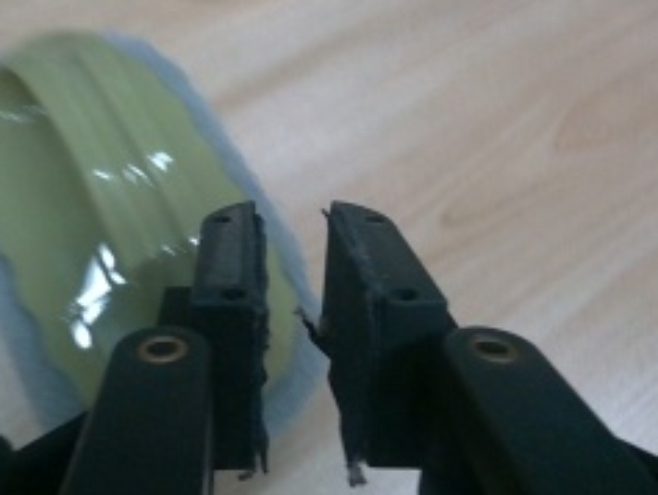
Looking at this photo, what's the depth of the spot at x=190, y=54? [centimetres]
21cm
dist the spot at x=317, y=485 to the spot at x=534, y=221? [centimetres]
12cm
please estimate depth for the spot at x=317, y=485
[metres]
0.16m
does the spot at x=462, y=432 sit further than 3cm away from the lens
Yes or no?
Yes
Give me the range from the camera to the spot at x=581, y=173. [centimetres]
23cm
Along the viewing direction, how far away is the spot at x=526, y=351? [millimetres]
76mm
